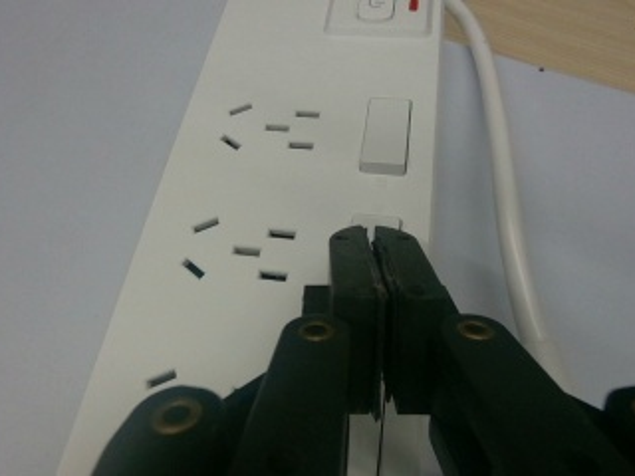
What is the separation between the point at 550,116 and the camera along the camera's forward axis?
0.515ft

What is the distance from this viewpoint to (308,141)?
13.6 centimetres

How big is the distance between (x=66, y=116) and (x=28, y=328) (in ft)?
0.305

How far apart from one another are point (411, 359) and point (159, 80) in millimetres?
169

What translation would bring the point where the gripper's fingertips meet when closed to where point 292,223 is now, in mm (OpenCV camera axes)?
(-19, -13, 6)

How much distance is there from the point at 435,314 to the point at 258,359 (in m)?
0.038

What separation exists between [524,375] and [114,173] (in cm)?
16.0

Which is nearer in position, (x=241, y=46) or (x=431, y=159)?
(x=431, y=159)

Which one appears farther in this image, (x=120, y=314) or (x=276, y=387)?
(x=120, y=314)

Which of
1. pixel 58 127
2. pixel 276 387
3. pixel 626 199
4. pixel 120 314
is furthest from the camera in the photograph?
pixel 58 127

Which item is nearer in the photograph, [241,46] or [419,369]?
[419,369]

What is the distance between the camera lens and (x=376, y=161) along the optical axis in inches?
5.07

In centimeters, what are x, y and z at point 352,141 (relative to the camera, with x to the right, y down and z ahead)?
(1.1, -3.0, 13.4)

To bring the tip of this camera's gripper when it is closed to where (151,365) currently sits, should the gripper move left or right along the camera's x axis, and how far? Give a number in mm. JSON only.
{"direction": "left", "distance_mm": 47}

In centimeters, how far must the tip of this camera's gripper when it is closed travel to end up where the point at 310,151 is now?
4.4

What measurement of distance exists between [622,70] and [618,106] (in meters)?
0.035

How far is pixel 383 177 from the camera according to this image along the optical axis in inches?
5.00

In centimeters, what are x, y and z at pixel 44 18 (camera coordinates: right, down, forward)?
(-13.6, -10.9, 21.7)

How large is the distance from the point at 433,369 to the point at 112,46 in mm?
207

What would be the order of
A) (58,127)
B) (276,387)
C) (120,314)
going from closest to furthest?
(276,387) < (120,314) < (58,127)

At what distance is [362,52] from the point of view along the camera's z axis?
150 mm

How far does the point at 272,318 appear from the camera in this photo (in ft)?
0.305

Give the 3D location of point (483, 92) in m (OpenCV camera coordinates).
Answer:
(0.060, -0.053, 0.154)

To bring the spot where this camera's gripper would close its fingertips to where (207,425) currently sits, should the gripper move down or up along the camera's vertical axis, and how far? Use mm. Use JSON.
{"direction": "down", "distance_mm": 16}

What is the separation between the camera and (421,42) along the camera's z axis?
0.149m

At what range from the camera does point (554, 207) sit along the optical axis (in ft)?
0.464

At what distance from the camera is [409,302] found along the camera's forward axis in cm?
7.3
